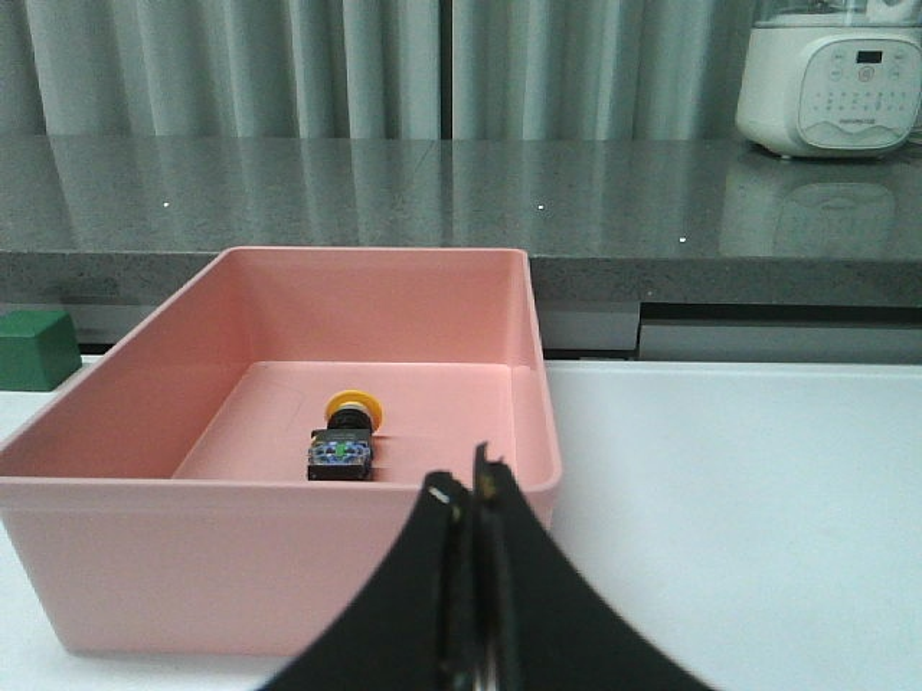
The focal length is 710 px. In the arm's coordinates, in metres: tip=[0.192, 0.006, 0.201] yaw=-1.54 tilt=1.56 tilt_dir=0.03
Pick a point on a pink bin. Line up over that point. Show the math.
Pink bin: pixel (290, 576)
Where the gripper would land: below the image
Offset right in the image ~ -0.080 m
Offset up in the image ~ 0.146 m
Image right, in the arm's axes = (cos(yaw), sin(yaw)) = (cos(-1.54), sin(-1.54)) = (0.031, -1.000)
Image up, in the arm's axes = (-sin(yaw), cos(yaw)) = (1.000, 0.031)
Move = offset right * image right + offset up * image up = -0.080 * (0.031, -1.000) + 0.146 * (1.000, 0.031) = (0.144, 0.085) m
New position = tip + move = (0.192, 0.006) + (0.144, 0.085) = (0.336, 0.091) m
Length of the move = sqrt(0.144**2 + 0.085**2) = 0.167 m
Lined up before the move (within 0.02 m)? 0.167 >= 0.02, so no
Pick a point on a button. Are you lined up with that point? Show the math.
Button: pixel (346, 436)
Where the gripper would land: below the image
Offset right in the image ~ -0.079 m
Offset up in the image ~ 0.285 m
Image right, in the arm's axes = (cos(yaw), sin(yaw)) = (cos(-1.54), sin(-1.54)) = (0.031, -1.000)
Image up, in the arm's axes = (-sin(yaw), cos(yaw)) = (1.000, 0.031)
Move = offset right * image right + offset up * image up = -0.079 * (0.031, -1.000) + 0.285 * (1.000, 0.031) = (0.283, 0.088) m
New position = tip + move = (0.192, 0.006) + (0.283, 0.088) = (0.475, 0.094) m
Length of the move = sqrt(0.283**2 + 0.088**2) = 0.296 m
Lined up (within 0.02 m)? 0.296 >= 0.02, so no
